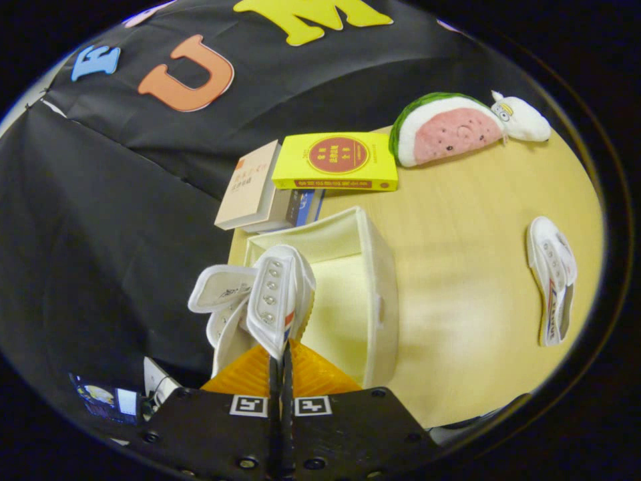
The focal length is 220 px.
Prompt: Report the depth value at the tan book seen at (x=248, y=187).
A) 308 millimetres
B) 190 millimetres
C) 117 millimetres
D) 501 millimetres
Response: D) 501 millimetres

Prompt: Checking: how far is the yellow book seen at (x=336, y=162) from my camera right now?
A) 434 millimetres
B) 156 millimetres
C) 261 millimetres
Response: A) 434 millimetres

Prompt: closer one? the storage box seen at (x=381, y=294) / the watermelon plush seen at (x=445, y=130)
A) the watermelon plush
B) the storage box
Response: B) the storage box

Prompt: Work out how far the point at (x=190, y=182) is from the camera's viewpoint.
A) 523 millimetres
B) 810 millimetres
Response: B) 810 millimetres

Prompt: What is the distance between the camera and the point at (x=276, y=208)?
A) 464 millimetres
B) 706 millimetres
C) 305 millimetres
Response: A) 464 millimetres

